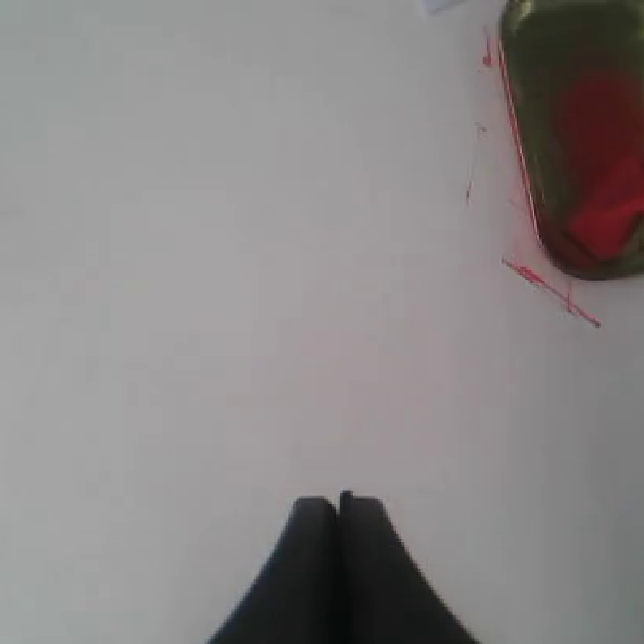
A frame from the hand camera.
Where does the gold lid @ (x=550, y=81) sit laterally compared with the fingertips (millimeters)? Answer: right by 95 millimeters
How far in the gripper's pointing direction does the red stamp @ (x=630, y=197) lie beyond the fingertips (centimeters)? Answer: 20.9 centimeters
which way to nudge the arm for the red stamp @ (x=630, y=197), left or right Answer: right
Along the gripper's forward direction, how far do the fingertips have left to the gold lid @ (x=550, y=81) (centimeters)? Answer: 25.6 centimeters
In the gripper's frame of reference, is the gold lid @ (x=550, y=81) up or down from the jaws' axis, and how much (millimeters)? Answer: up by 59 millimeters
